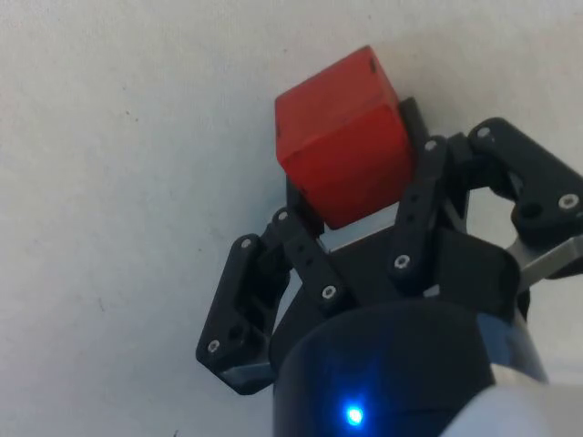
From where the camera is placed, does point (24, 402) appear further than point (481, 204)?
Yes

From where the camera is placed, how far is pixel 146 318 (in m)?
0.363

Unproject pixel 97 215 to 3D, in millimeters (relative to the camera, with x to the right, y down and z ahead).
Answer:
(-106, -7, 302)

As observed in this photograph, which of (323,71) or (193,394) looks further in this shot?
(193,394)

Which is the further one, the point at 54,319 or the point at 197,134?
the point at 54,319

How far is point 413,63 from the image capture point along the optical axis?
24.9cm

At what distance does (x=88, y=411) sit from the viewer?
0.438 meters

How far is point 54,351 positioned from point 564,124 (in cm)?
34.5

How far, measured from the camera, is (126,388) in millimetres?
418

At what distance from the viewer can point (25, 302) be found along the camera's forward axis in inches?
13.73

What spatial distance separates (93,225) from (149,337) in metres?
0.103

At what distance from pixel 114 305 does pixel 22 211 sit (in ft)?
0.281

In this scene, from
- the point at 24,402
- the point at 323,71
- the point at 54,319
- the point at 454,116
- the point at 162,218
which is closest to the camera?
the point at 323,71

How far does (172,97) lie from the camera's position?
0.840ft

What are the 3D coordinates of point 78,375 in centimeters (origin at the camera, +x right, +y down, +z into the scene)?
(-15.5, 10.7, 40.5)

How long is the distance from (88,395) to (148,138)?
0.244m

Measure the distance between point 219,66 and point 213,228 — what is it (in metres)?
0.097

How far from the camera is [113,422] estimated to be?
1.481 ft

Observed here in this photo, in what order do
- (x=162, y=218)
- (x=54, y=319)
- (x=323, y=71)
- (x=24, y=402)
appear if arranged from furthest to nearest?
(x=24, y=402) → (x=54, y=319) → (x=162, y=218) → (x=323, y=71)

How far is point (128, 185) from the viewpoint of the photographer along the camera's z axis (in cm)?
28.9

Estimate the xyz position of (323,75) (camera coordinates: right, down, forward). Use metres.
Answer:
(0.013, -0.067, 0.243)

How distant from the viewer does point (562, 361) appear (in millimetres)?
413

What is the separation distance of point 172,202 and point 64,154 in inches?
2.28
